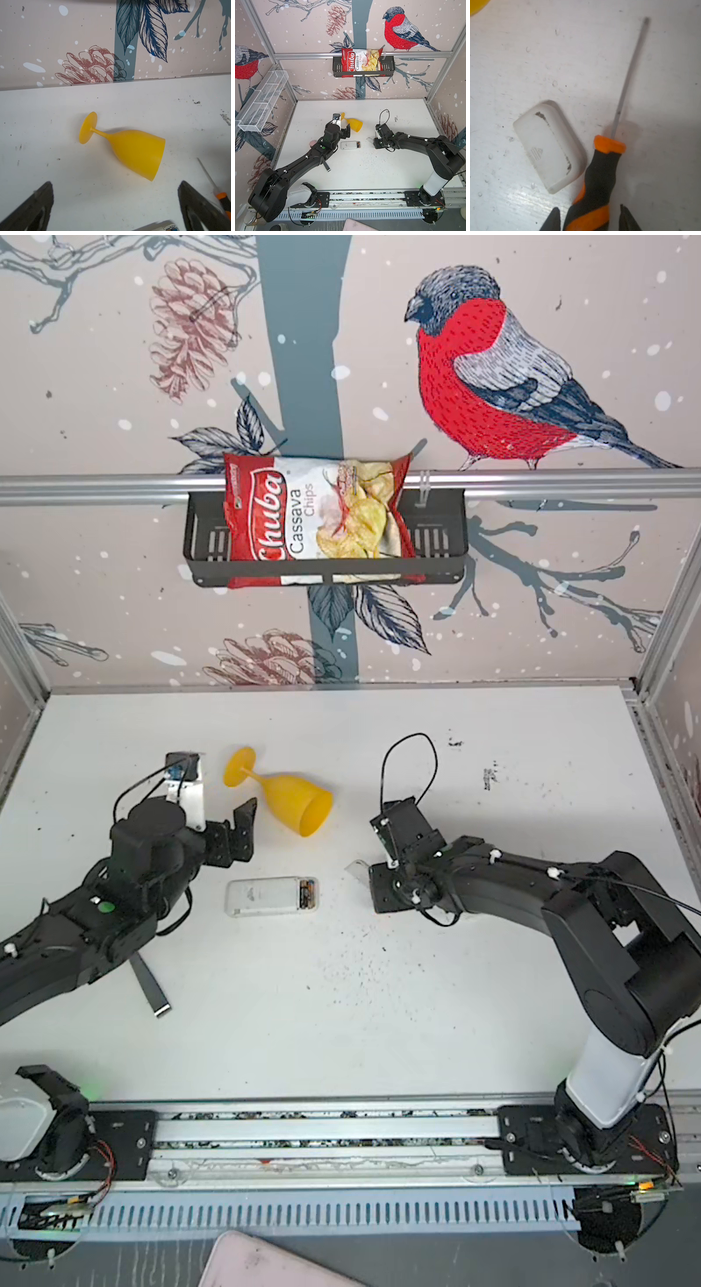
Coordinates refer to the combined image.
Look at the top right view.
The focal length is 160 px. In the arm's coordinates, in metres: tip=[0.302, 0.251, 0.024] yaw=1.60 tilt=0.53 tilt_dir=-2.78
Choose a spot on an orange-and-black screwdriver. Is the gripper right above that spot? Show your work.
Orange-and-black screwdriver: pixel (593, 200)
Going straight down, the gripper lands at: (588, 215)
Error right in the image ~ 0.003 m
Error up in the image ~ 0.011 m
Image right, in the arm's axes = (cos(yaw), sin(yaw)) = (cos(1.60), sin(1.60)) = (-0.029, 1.000)
Image up, in the arm's axes = (-sin(yaw), cos(yaw)) = (-1.000, -0.029)
Move = error right * image right + error up * image up = 0.003 * (-0.029, 1.000) + 0.011 * (-1.000, -0.029) = (-0.011, 0.003) m
Target = tip + move = (0.302, 0.251) + (-0.011, 0.003) = (0.291, 0.254) m
Distance to move = sqrt((-0.011)**2 + 0.003**2) = 0.011 m
Lined up (within 0.02 m)? 0.011 < 0.02, so yes
